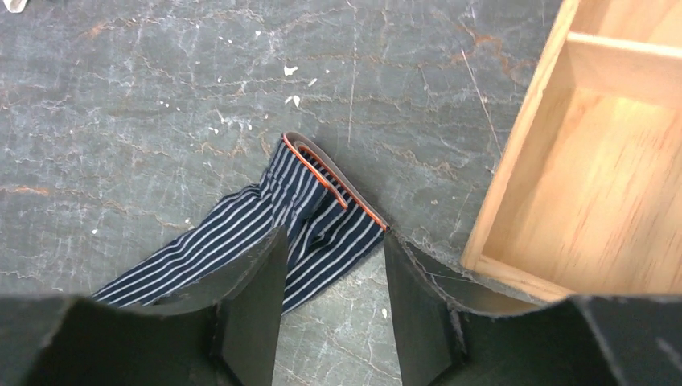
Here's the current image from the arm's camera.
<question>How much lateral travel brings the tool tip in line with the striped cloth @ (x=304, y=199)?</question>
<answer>left: 0.019 m</answer>
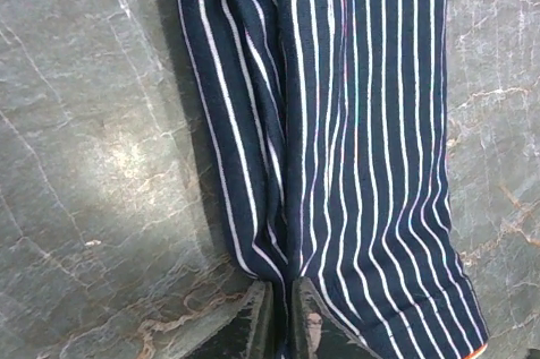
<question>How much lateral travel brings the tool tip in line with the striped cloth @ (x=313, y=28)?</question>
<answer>right: 0.009 m</answer>
